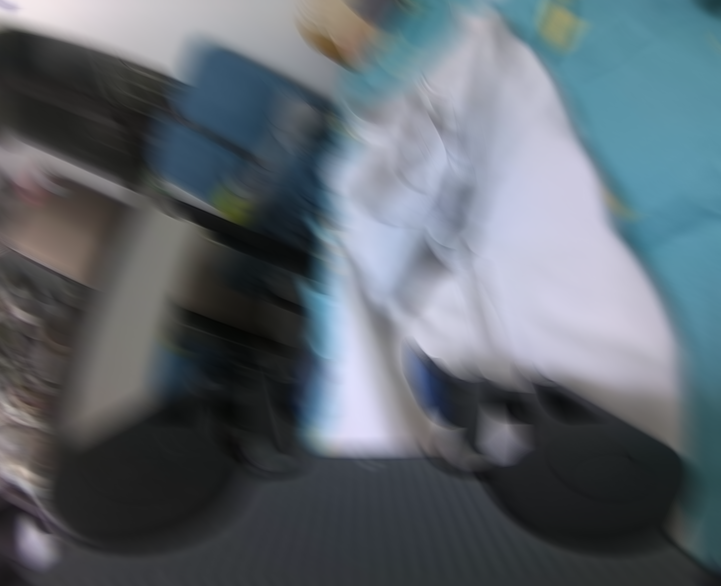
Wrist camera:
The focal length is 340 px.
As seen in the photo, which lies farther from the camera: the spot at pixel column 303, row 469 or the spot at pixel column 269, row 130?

I think the spot at pixel column 269, row 130.

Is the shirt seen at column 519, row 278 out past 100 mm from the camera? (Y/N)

Y

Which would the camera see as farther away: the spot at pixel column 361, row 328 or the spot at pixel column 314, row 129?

The spot at pixel column 314, row 129 is deeper.

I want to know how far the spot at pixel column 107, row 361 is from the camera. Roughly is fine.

I'd say 492 mm.

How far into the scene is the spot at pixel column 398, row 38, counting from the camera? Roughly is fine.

Its depth is about 554 mm.

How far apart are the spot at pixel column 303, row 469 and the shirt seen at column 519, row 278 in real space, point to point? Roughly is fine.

roughly 154 mm

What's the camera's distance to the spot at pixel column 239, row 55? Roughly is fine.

Somewhere near 981 mm.

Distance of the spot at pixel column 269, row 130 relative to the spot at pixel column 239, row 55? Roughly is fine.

About 343 mm apart.

